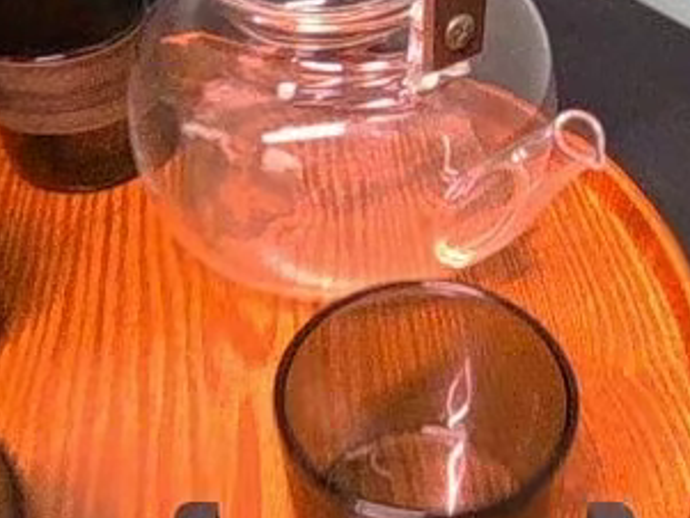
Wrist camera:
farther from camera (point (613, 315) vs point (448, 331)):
point (613, 315)
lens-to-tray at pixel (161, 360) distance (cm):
28
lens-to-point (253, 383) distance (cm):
28
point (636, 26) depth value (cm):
43
